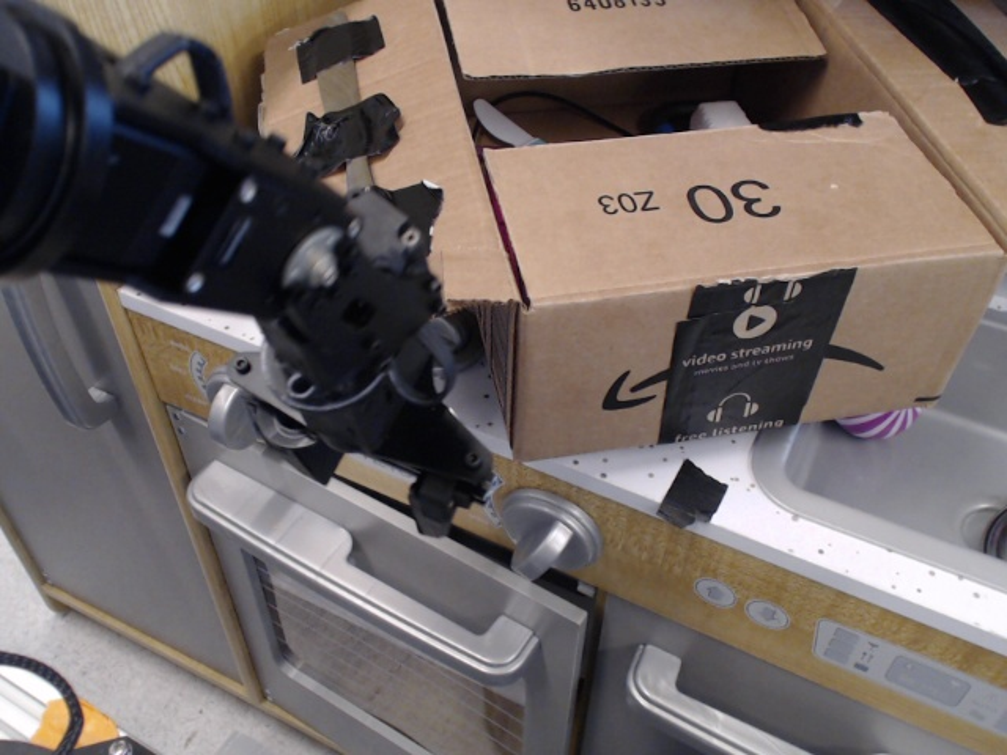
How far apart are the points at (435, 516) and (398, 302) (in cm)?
10.6
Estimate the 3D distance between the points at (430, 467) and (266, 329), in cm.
7.5
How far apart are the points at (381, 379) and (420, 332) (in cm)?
3.7
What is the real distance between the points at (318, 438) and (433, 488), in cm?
7.2
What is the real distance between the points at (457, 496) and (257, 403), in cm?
8.0
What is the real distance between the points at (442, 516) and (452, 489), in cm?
1.3
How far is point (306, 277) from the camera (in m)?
0.22
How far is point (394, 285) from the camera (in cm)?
24.8
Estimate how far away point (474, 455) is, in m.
0.31
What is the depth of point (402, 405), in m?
0.32
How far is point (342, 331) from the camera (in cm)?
24.2
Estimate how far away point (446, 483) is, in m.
0.33
